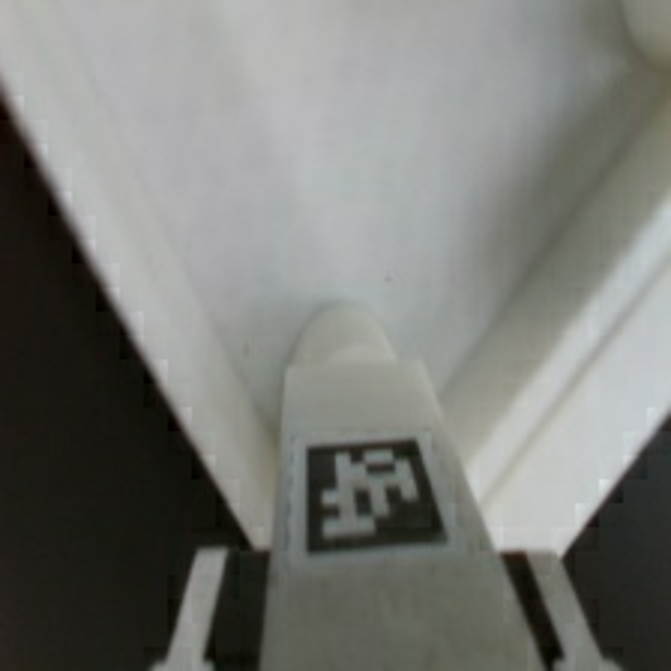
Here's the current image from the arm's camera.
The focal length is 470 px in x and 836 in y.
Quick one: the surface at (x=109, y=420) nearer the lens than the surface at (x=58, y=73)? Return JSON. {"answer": false}
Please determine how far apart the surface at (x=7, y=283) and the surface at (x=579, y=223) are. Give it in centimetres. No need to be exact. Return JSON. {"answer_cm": 15}
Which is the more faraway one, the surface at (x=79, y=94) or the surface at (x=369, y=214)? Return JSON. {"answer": "surface at (x=369, y=214)"}
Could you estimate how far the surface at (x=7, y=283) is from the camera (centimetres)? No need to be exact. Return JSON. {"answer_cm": 12}
